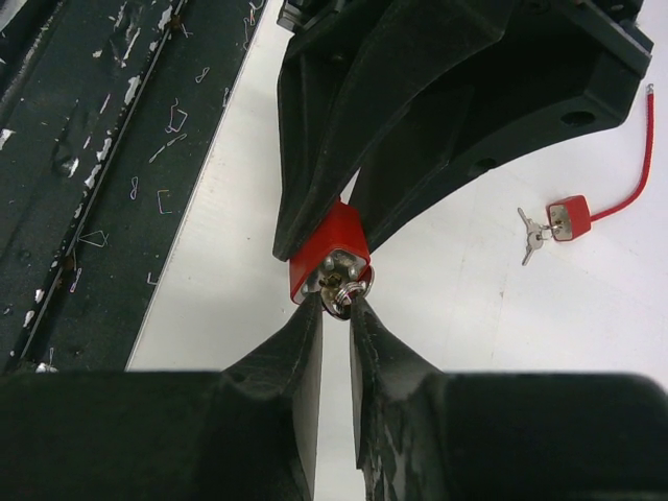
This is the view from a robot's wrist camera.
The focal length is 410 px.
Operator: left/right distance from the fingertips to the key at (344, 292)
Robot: 3 mm to the right, more or less.
